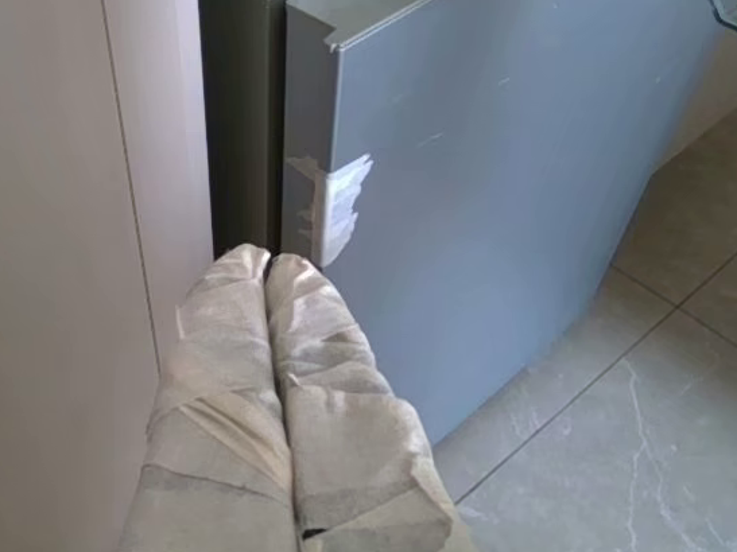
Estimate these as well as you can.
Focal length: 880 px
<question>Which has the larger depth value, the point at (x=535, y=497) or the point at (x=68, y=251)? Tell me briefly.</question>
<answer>The point at (x=535, y=497), I'd say.</answer>
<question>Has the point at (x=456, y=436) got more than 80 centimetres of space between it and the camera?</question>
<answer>Yes</answer>
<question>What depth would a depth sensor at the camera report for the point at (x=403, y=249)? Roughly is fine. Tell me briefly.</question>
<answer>Close to 76 centimetres.</answer>
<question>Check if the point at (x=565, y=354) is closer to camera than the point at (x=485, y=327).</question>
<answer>No</answer>
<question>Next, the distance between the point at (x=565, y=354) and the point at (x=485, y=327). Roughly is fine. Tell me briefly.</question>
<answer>It's about 36 centimetres.</answer>
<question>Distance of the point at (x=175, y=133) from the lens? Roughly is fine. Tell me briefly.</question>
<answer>It's 59 centimetres away.</answer>
